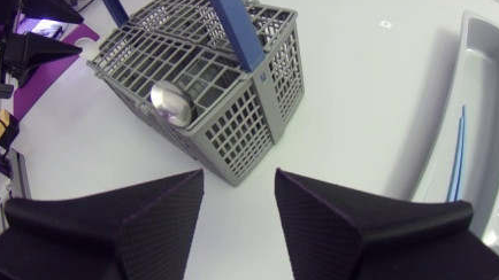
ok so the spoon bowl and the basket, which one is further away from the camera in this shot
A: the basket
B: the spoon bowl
A
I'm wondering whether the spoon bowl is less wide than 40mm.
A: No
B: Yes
B
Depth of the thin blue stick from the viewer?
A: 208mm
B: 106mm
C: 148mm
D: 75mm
A
